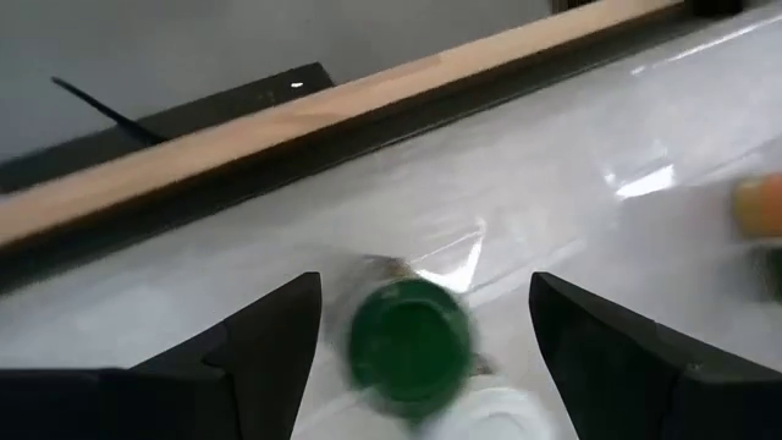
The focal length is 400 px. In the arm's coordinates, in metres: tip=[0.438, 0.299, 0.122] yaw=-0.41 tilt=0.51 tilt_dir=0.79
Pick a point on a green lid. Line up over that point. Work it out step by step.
Green lid: pixel (408, 342)
Spot straight below the gripper: (415, 290)
Offset right in the picture ≈ -0.002 m
Offset up in the picture ≈ -0.017 m
Picture right, in the arm's axes = (cos(yaw), sin(yaw)) = (cos(-0.41), sin(-0.41)) = (0.917, -0.399)
Picture up, in the arm's axes = (-sin(yaw), cos(yaw)) = (0.399, 0.917)
Move = offset right * picture right + offset up * picture up = -0.002 * (0.917, -0.399) + (-0.017) * (0.399, 0.917) = (-0.009, -0.015) m
New position = tip + move = (0.438, 0.299) + (-0.009, -0.015) = (0.429, 0.284) m
Length of the move = sqrt((-0.009)^2 + (-0.015)^2) = 0.017 m
Lined up before the move (within 0.02 m)? 0.017 < 0.02, so yes
